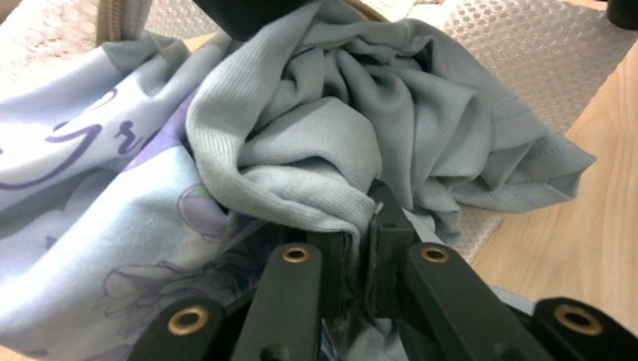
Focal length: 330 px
- Which one is more distant from the lens: pixel x=62, y=331 or pixel x=497, y=112?
a: pixel x=62, y=331 b: pixel x=497, y=112
- b
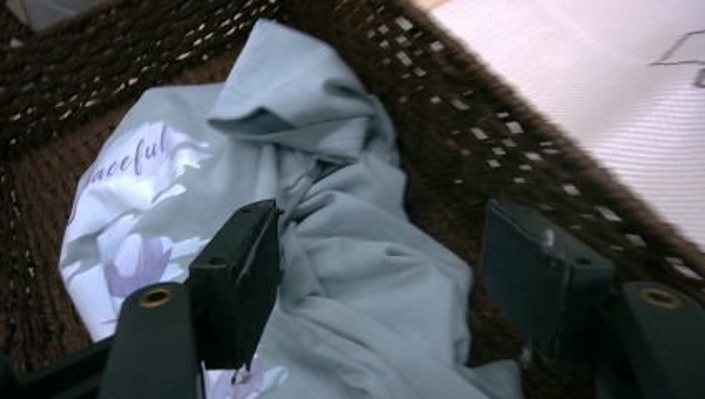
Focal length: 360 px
- Which one is more distant from the lens: the pale blue printed garment located at x=333, y=250 or pixel x=652, y=68?
a: pixel x=652, y=68 b: the pale blue printed garment located at x=333, y=250
- a
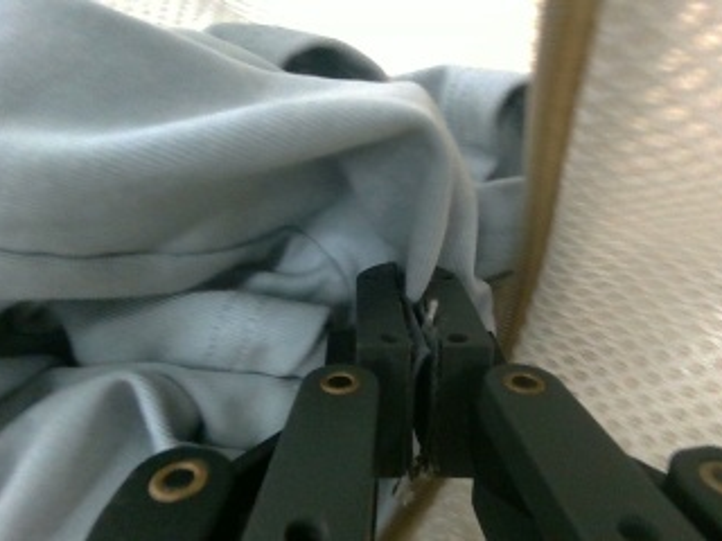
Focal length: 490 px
- Which one is more distant from the lens: pixel x=16, y=298 or pixel x=303, y=260?
a: pixel x=303, y=260 b: pixel x=16, y=298
- a
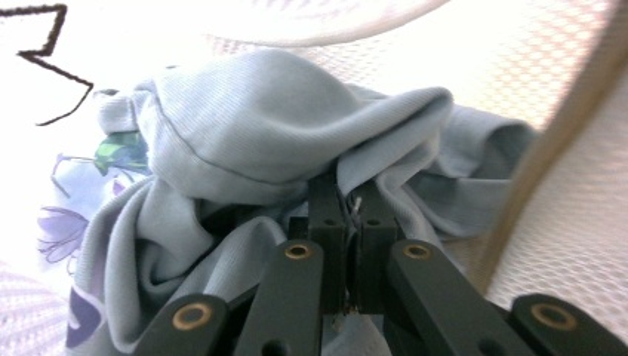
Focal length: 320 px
- Which one is more distant from the lens: pixel x=468, y=140 or pixel x=261, y=138?
a: pixel x=468, y=140 b: pixel x=261, y=138
- a
